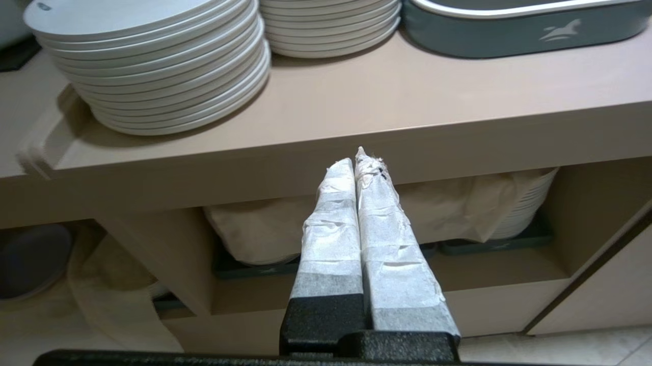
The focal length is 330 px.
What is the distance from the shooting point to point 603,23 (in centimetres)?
40.1

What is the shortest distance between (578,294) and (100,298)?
1085 mm

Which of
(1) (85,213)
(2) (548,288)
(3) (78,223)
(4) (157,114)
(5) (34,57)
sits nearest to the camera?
(4) (157,114)

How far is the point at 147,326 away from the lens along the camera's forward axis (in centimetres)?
74.3

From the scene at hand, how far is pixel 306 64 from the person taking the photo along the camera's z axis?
470mm

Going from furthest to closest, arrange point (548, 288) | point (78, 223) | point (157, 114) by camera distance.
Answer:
point (78, 223) > point (548, 288) > point (157, 114)

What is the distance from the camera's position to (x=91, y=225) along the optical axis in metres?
0.850

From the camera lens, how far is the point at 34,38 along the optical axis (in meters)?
0.615

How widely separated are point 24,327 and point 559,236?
3.946ft

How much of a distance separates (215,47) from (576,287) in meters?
0.870

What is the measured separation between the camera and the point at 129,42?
29.5 cm

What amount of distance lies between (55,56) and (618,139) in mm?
615

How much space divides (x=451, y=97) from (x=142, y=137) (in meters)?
0.364

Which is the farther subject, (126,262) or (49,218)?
(126,262)

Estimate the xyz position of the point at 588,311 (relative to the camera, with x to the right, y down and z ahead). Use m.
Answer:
(0.680, 0.338, 0.851)

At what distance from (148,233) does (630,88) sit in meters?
0.681

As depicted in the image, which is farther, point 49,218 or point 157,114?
point 49,218

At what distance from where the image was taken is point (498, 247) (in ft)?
2.480

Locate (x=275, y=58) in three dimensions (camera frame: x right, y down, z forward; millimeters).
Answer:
(-79, -187, 491)

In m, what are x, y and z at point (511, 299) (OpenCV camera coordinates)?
(0.435, 0.277, 0.778)

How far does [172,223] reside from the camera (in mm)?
629

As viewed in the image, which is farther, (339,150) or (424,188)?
(424,188)

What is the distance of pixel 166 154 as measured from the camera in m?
0.362
